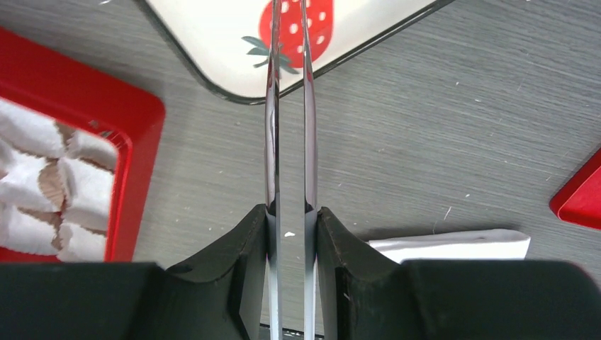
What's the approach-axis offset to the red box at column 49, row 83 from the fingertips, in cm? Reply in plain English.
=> The red box at column 49, row 83 is 8.6cm ahead.
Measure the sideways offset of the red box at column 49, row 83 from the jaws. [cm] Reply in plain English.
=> Just about 15.4cm left.
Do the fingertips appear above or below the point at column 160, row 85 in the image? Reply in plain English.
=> The fingertips appear below the point at column 160, row 85 in the image.
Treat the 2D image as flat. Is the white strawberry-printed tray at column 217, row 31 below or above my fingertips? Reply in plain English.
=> The white strawberry-printed tray at column 217, row 31 appears above the fingertips in the 2D image.
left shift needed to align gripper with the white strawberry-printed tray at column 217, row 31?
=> yes
